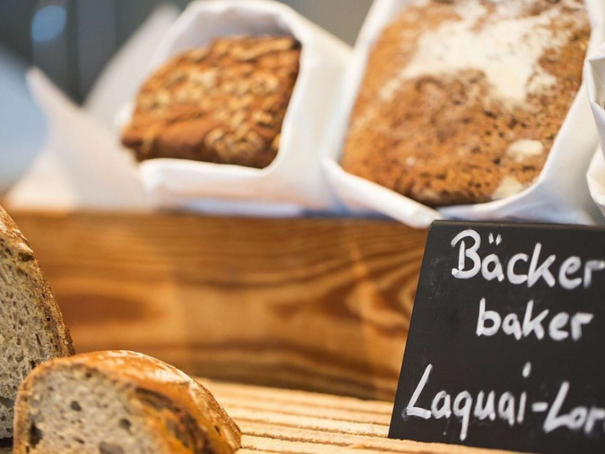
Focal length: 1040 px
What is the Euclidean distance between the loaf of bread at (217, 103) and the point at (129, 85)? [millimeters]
239mm
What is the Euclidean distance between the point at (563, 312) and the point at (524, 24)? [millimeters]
183mm
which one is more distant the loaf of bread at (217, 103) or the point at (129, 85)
The point at (129, 85) is the farther one.
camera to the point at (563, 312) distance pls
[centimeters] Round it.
Roughly 51cm from the viewpoint.
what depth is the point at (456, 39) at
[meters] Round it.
It's about 0.62m away.
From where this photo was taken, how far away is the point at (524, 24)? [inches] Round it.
That's 24in.
